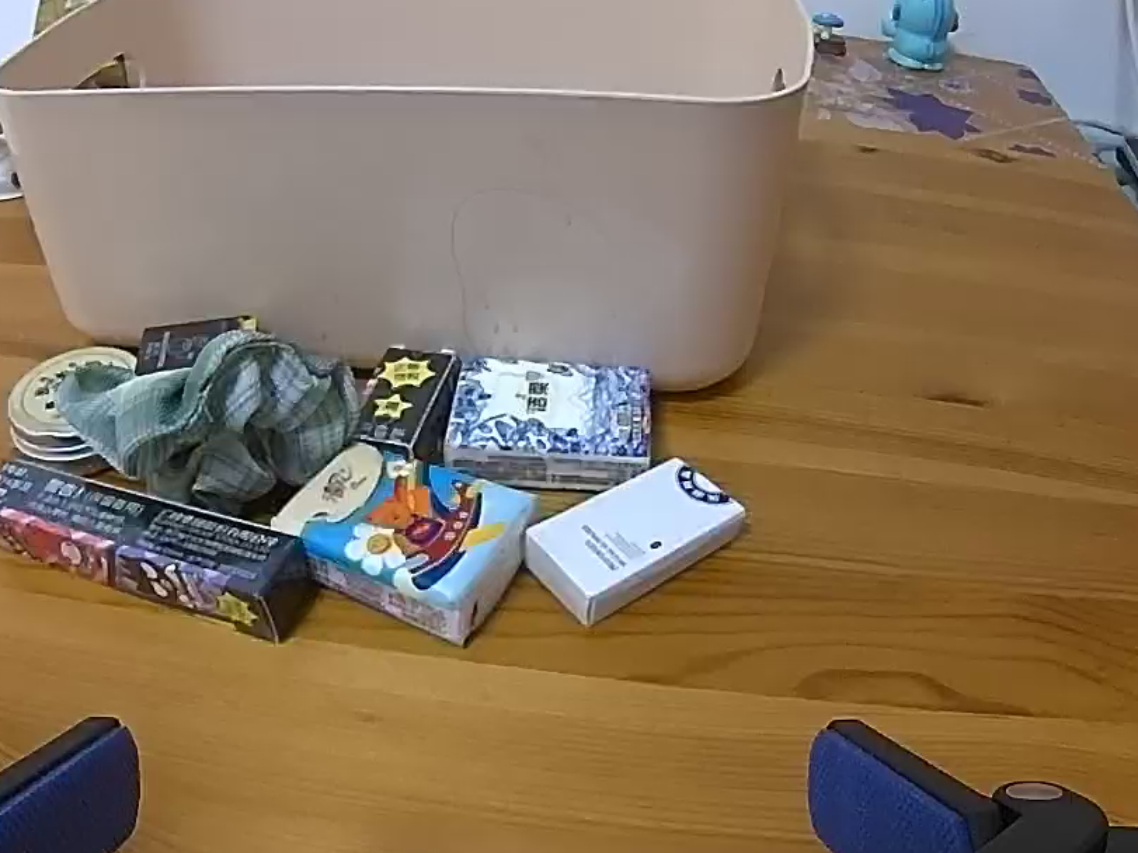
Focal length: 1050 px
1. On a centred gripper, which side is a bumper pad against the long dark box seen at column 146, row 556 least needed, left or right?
right
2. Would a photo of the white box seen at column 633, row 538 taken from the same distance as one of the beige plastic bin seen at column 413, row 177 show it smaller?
yes
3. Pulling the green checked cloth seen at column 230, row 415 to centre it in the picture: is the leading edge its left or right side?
right
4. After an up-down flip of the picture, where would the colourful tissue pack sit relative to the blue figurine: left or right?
left
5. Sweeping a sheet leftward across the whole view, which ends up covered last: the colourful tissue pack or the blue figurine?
the colourful tissue pack
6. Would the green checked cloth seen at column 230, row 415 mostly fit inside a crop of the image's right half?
no
